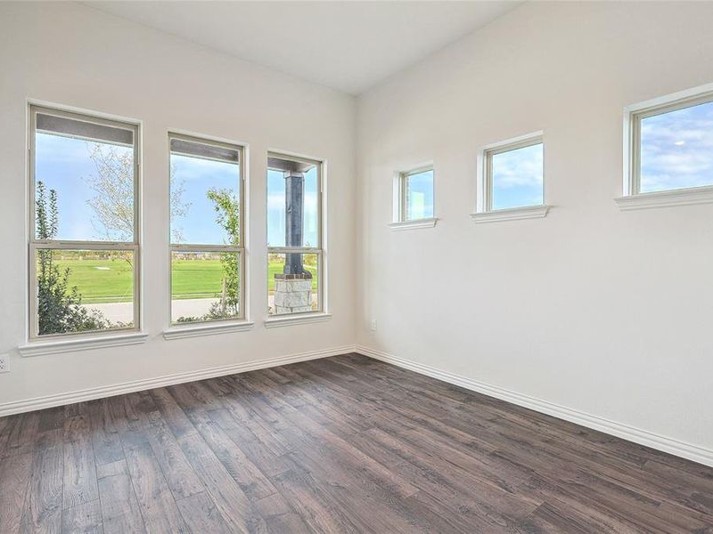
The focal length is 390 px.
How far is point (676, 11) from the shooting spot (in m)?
2.23

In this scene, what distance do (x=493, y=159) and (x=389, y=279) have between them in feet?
5.39

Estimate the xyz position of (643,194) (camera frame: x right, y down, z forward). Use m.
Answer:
(1.76, -0.44, 2.33)

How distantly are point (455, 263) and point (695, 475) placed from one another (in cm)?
210

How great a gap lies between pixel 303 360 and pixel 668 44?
399cm

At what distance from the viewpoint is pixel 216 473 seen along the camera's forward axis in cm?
206

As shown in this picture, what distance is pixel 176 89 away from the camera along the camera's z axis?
11.6 feet

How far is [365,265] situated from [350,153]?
4.56 feet

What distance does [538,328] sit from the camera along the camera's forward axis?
291 centimetres

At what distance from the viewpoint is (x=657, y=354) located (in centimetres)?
232

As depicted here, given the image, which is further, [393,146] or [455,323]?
[393,146]

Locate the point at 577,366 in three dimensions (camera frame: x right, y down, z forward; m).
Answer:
(1.56, 0.70, 2.70)

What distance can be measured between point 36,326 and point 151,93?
83.6 inches

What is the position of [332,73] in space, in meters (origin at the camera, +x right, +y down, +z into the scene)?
(-0.25, -2.09, 4.18)

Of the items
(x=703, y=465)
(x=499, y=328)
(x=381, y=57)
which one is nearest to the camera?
(x=703, y=465)

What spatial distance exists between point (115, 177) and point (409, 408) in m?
3.12

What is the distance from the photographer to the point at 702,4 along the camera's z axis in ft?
7.01

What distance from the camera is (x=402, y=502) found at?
1.81 meters

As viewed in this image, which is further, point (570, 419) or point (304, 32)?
point (304, 32)

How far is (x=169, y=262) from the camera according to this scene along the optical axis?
11.6 feet

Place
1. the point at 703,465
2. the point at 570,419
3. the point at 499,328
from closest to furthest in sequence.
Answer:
the point at 703,465, the point at 570,419, the point at 499,328

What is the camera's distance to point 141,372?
338 centimetres
